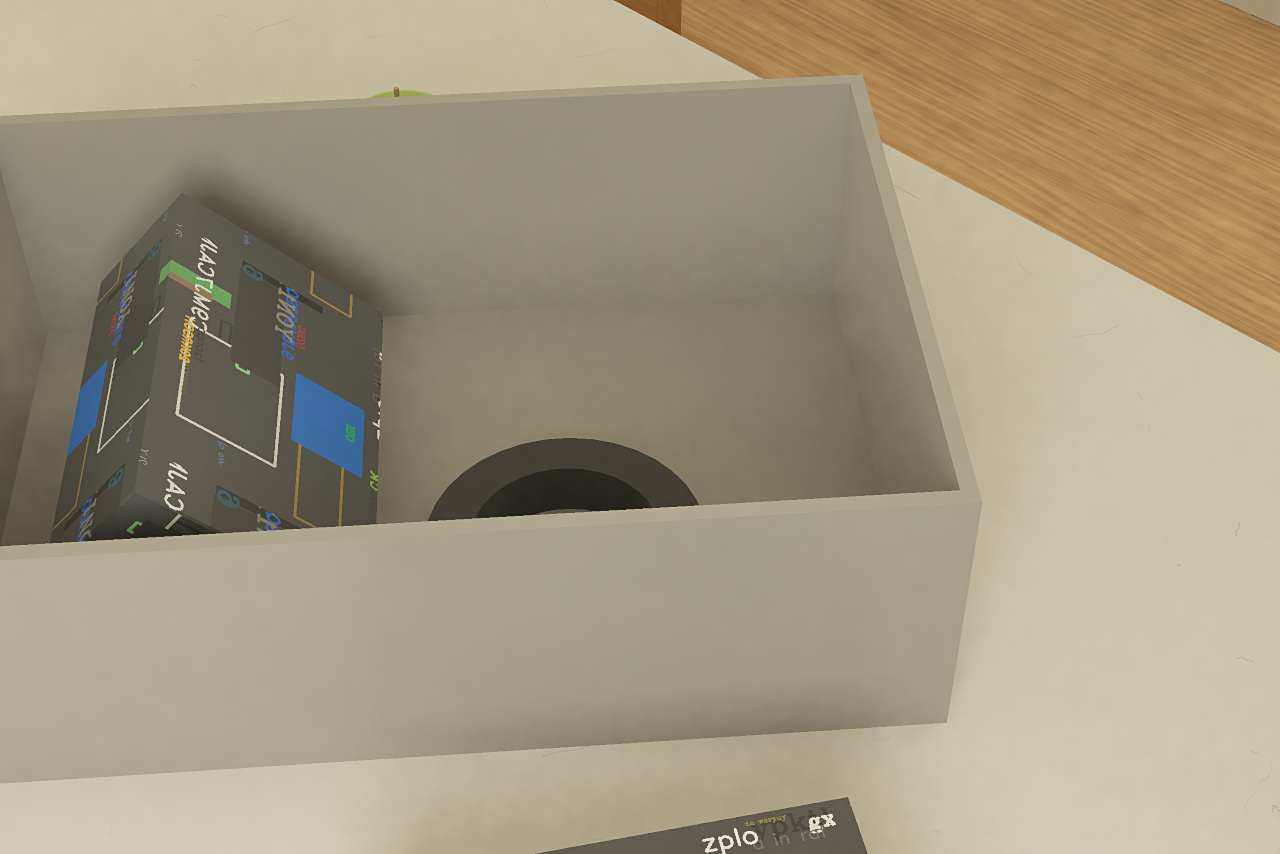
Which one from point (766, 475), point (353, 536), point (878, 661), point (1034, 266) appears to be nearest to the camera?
point (353, 536)

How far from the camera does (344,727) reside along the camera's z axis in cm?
72.0

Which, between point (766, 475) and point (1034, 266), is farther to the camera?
point (1034, 266)

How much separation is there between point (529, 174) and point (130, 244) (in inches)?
7.16

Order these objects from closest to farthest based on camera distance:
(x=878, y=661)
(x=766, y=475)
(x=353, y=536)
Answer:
(x=353, y=536) → (x=878, y=661) → (x=766, y=475)

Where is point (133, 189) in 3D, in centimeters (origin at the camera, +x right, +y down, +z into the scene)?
(-22.1, -10.4, 85.5)

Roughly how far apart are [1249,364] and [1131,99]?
1.682 m

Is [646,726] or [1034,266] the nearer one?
[646,726]

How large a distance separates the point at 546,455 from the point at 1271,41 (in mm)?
2043

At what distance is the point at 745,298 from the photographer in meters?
0.923

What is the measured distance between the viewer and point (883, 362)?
0.802 metres

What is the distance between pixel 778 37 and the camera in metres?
2.601

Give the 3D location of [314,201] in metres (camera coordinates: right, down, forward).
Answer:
(-0.144, -0.100, 0.867)

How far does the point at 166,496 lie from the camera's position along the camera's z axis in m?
0.683

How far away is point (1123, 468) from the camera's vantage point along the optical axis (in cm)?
84.3

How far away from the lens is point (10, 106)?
104.8 cm

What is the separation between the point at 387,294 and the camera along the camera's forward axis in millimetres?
906

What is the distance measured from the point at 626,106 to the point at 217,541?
294mm

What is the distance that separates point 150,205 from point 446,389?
15.3cm

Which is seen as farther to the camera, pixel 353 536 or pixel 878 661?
pixel 878 661

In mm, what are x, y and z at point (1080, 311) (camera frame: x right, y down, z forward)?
(207, -54, 919)

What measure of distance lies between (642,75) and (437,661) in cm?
46.5

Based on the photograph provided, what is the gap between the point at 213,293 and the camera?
772 mm
